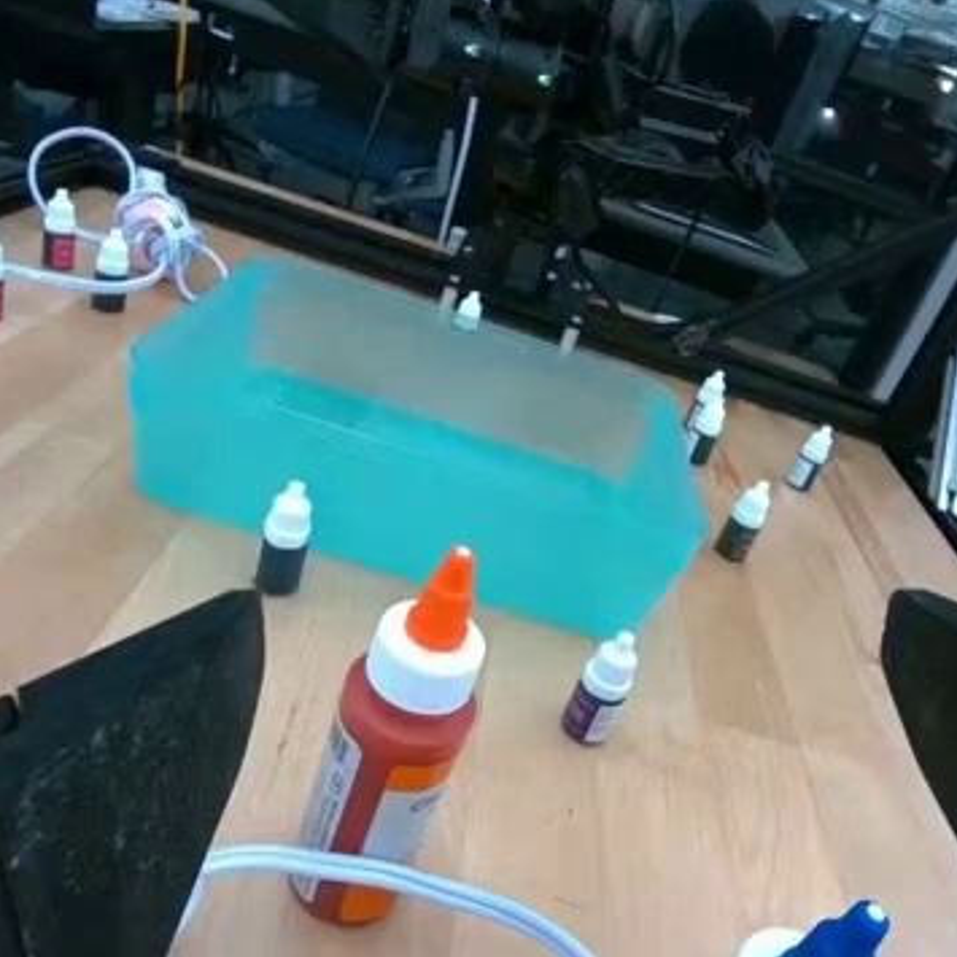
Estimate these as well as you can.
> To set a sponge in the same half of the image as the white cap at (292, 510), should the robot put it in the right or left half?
left
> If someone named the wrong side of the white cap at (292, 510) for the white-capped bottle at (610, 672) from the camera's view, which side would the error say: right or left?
left
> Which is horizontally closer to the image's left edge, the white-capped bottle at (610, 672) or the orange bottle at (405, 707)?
the orange bottle
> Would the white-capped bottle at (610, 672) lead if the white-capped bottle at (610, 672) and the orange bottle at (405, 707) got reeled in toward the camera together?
no
